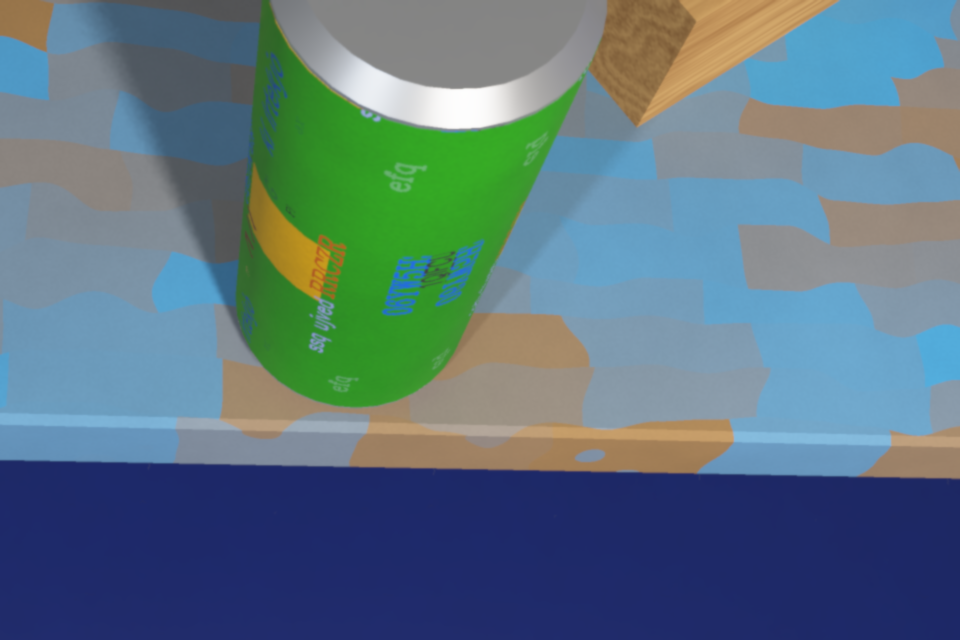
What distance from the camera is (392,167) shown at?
0.747 feet

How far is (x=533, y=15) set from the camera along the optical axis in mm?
221

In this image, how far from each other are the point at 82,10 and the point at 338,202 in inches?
5.89

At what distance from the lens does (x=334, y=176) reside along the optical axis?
0.776 feet

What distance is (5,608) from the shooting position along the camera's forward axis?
1.083 meters

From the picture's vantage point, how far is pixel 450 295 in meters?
0.281

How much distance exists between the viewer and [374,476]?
3.851 feet

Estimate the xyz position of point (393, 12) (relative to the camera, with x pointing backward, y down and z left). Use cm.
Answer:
(-21.7, -4.5, 1.3)

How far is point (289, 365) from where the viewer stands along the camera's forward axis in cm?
31.6

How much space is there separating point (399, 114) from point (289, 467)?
0.970m

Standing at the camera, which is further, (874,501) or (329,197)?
(874,501)

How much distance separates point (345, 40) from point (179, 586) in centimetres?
95.3

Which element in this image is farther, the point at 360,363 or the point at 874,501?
the point at 874,501

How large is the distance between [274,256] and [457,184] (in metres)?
0.058

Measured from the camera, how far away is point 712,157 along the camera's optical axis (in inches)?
14.89

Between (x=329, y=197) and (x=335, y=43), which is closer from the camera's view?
(x=335, y=43)

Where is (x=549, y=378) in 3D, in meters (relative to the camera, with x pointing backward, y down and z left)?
(-0.346, 0.014, -0.016)
